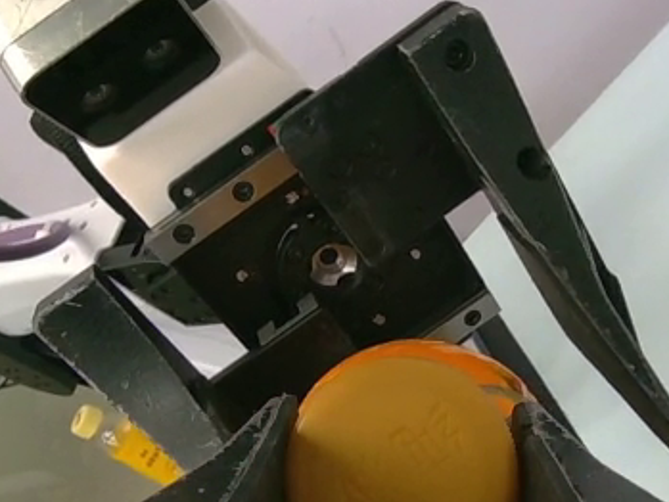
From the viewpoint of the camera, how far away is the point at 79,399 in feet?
2.778

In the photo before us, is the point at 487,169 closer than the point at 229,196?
Yes

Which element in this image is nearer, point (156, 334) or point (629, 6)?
point (156, 334)

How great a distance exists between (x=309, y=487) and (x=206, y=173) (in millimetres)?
118

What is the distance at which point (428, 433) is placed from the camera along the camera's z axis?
0.391 ft

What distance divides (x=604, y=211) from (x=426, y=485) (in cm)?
57.6

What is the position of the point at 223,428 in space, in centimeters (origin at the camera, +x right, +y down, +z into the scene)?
(-3.0, 4.9, 20.6)

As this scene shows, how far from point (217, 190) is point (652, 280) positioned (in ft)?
1.463

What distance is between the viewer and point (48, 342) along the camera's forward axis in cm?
20.0

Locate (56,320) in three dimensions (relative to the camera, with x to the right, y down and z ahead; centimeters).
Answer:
(-7.1, 1.8, 19.9)

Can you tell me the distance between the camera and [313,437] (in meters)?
0.122

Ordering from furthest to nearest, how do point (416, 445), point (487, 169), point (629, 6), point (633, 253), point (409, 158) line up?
1. point (629, 6)
2. point (633, 253)
3. point (409, 158)
4. point (487, 169)
5. point (416, 445)

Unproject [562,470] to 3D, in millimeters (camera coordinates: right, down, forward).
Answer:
(32, 30, 99)

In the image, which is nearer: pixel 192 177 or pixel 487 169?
pixel 487 169

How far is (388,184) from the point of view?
0.699ft

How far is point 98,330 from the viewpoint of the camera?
20.0cm

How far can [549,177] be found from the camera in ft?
0.619

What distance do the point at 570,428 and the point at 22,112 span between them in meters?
0.539

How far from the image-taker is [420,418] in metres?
0.121

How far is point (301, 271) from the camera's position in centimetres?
23.2

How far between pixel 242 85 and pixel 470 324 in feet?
0.336

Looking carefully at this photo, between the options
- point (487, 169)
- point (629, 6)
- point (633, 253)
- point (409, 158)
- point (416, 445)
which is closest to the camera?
point (416, 445)

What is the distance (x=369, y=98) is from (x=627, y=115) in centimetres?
55.3
